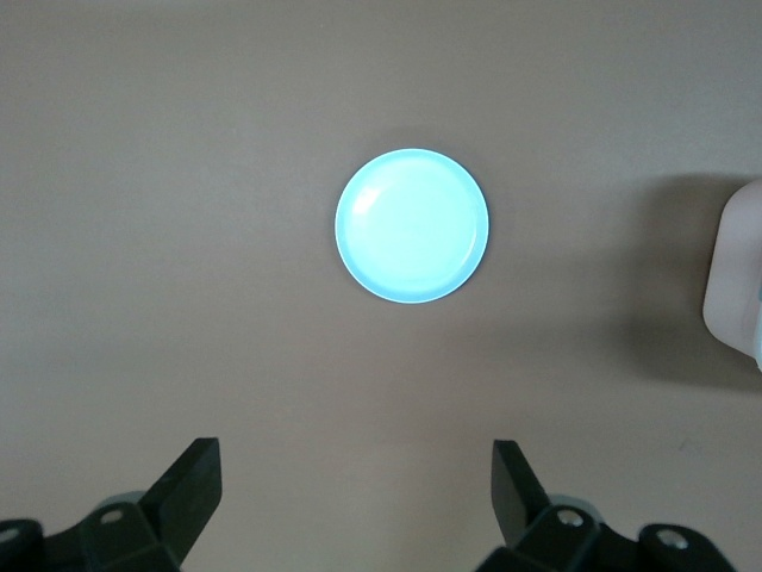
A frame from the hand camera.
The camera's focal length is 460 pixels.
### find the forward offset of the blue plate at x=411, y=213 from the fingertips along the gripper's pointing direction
0.41 m ahead.

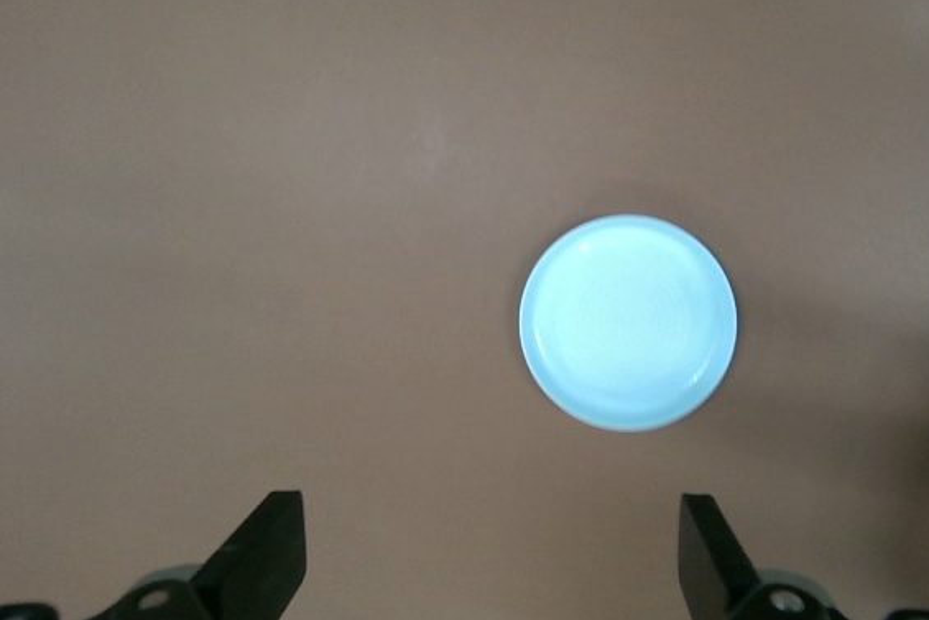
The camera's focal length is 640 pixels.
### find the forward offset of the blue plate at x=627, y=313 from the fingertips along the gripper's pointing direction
0.40 m ahead.

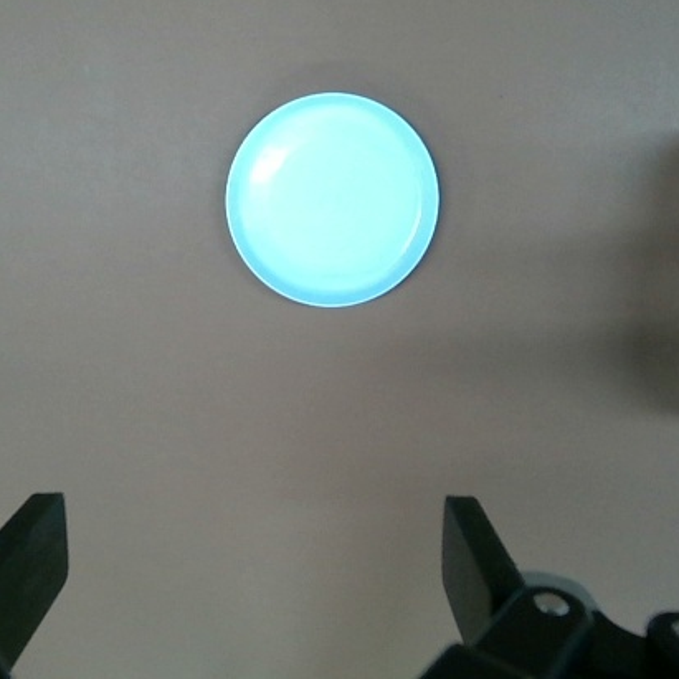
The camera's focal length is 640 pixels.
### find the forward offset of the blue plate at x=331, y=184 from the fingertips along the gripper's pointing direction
0.41 m ahead.

